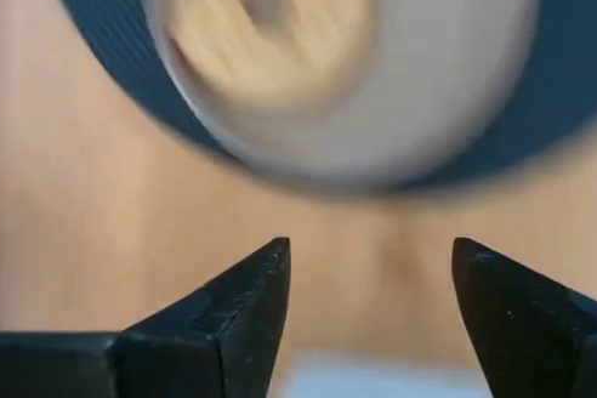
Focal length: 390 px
how far forward along the gripper's pointing direction is the round near (271,11) relative to the finger tips

About 12.3 centimetres, forward only.

To aim the TCP right at the round near (271,11), is that up or down in the image?

Camera frame says up.

Operator question: is the round near (271,11) to the gripper's left in this view? Write 1 for yes and 0 for no.

1

